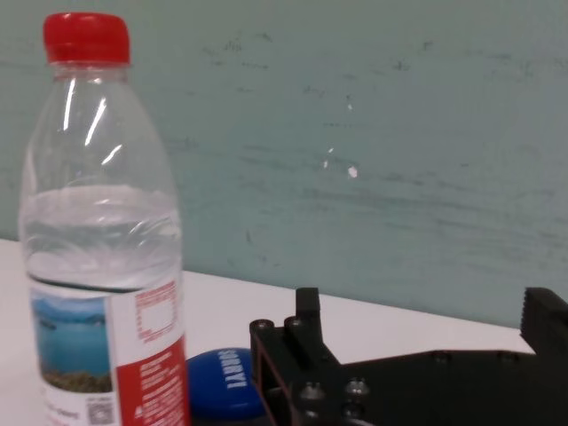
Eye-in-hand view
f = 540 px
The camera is 21 cm above the table.
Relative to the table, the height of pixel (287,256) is 3 cm.
